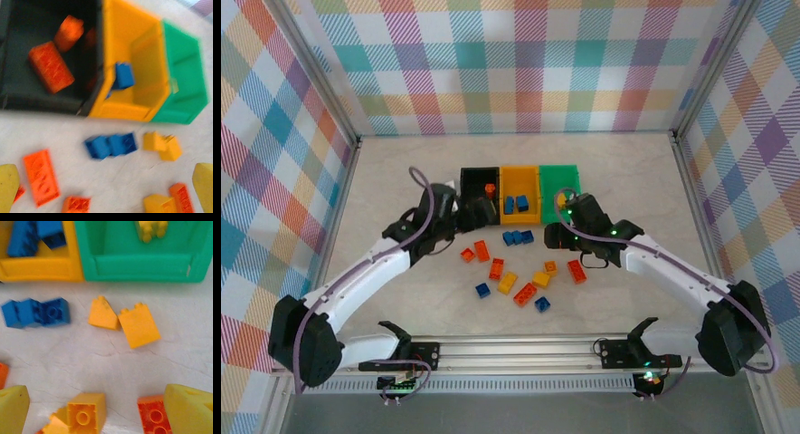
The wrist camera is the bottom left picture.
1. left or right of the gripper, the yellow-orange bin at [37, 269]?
Left
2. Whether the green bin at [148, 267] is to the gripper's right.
Yes
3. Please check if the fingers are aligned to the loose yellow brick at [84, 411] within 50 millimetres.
No
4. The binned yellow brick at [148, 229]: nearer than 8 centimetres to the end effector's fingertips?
No
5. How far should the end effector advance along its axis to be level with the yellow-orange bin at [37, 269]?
5.8 inches
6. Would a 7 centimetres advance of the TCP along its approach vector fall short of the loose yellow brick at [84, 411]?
No
